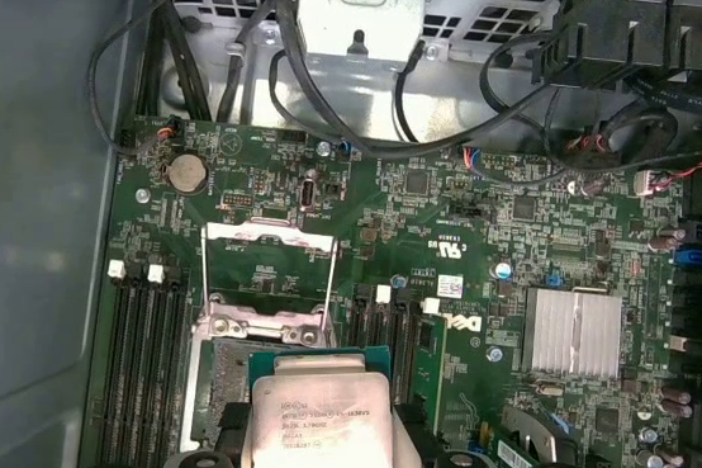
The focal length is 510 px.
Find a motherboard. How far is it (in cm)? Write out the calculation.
Location: (517, 303)
Opposite edges: (102, 292), (668, 336)
Apparent span = √((668 - 102)² + (336 - 292)²) = 568 px
True span ≈ 29.9 cm
Depth = focal length × true span / apparent span = 510 × 29.9 / 568 = 26.8 cm
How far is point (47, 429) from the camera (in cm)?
23.2
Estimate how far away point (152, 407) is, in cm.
26.2
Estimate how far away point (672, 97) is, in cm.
19.9
